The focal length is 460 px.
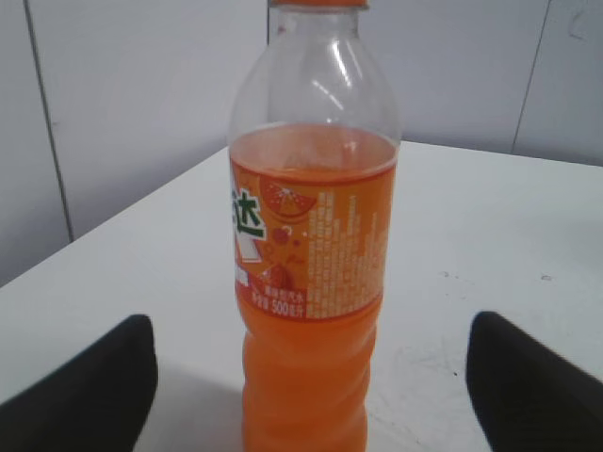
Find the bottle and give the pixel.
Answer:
(311, 283)

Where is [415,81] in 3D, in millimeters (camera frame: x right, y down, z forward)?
(175, -199, 718)

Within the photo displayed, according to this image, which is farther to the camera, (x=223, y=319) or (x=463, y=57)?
(x=463, y=57)

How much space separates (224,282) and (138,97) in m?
0.252

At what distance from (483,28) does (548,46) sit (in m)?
0.091

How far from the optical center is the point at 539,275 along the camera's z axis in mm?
386

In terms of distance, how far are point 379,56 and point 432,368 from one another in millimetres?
556

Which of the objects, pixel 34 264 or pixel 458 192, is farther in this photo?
pixel 458 192

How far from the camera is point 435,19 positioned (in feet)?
2.209

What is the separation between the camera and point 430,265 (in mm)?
383

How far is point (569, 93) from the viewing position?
66.4 cm

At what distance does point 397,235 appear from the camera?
42.9 centimetres

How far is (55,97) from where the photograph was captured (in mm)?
386

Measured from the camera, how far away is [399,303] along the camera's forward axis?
328 mm

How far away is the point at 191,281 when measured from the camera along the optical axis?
34.1cm

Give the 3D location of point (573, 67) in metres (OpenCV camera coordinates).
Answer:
(0.377, -0.199, 0.649)

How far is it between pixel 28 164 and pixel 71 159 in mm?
45

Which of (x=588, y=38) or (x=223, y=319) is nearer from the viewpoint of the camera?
(x=223, y=319)
